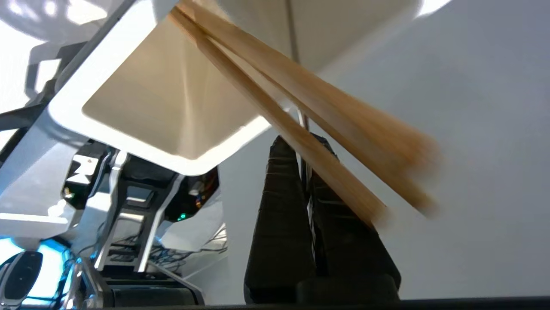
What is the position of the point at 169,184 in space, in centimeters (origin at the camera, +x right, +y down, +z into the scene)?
(-27.4, 6.9, 73.2)

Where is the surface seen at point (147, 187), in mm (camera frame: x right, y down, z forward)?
(-324, 74, 713)

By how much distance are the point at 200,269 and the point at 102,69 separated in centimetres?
171.0

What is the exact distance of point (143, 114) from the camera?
138 mm

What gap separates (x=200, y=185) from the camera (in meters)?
0.80

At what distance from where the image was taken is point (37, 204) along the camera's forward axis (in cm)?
63.9

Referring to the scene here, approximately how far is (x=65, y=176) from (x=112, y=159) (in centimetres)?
9.6

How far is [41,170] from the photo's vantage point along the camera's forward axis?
56.9cm

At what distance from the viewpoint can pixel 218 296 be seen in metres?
1.49

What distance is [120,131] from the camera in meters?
0.13

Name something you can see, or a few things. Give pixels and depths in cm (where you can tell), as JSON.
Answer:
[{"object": "white cutlery box", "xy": [129, 142], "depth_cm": 13.2}, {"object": "wooden chopsticks", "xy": [309, 107]}, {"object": "thin grey metal strip", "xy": [302, 123]}]

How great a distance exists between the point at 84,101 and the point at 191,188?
2.395 feet

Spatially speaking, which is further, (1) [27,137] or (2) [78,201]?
(2) [78,201]

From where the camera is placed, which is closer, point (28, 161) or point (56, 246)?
point (28, 161)

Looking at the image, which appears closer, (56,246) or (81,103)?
(81,103)

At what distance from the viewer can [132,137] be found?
0.13 metres

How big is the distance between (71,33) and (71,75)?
0.68 m

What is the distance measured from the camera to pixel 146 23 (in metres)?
0.10
